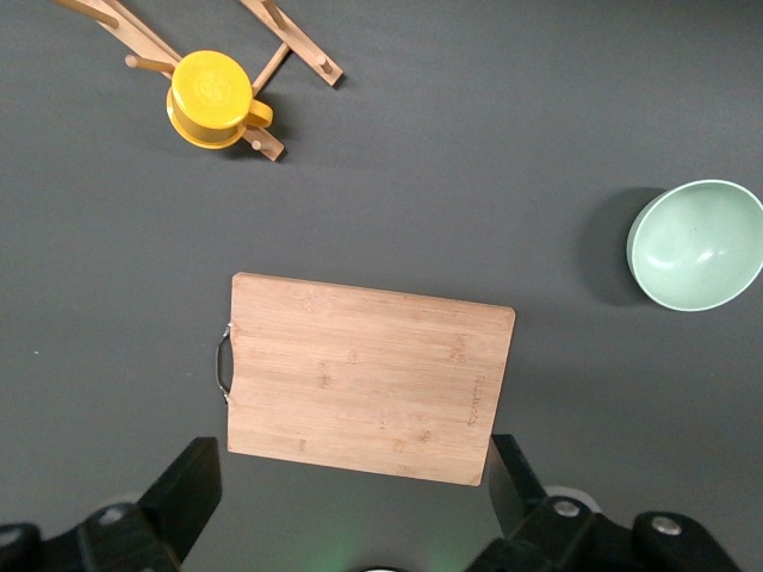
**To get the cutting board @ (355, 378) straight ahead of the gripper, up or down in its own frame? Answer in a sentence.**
The gripper should go down.

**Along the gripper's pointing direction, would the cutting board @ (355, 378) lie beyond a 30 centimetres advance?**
yep

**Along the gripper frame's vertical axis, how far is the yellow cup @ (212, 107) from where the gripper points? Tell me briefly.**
Target offset 20.1 centimetres up.

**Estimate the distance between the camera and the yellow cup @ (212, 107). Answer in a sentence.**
I'd say 40.1 centimetres.

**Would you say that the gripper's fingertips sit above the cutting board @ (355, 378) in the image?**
Nope.

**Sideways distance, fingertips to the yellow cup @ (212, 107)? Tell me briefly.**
Around 14.0 centimetres left.

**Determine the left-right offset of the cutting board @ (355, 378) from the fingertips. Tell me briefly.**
Around 2.6 centimetres left.

